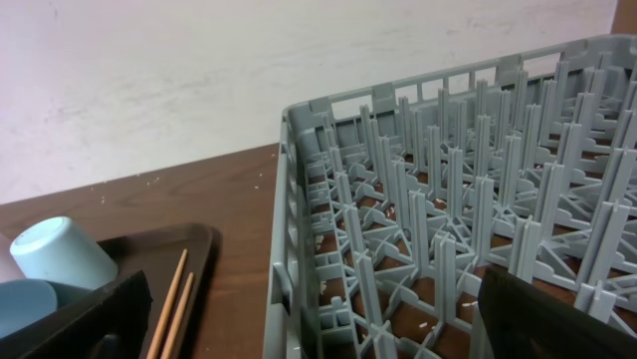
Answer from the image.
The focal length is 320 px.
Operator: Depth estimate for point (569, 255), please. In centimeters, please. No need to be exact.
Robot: Roughly 27 cm.
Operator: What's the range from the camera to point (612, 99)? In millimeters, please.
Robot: Roughly 453 mm.
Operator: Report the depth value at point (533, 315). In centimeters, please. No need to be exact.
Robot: Roughly 7 cm.
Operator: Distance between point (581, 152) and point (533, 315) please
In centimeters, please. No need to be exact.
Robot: Roughly 41 cm.
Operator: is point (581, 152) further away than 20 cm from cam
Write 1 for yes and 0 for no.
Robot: 1
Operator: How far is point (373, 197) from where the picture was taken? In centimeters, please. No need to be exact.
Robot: Roughly 39 cm.
